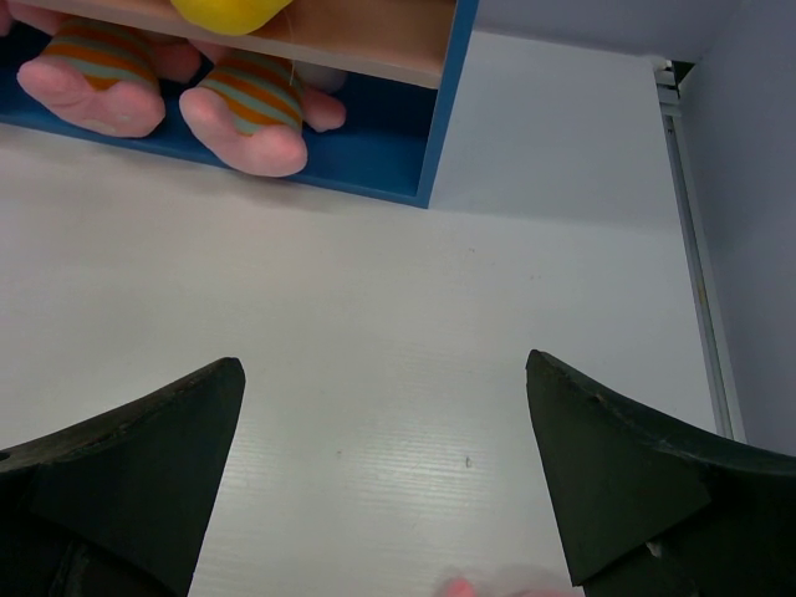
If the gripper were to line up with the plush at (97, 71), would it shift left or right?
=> Left.
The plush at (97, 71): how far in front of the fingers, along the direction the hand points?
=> 28.6 centimetres.
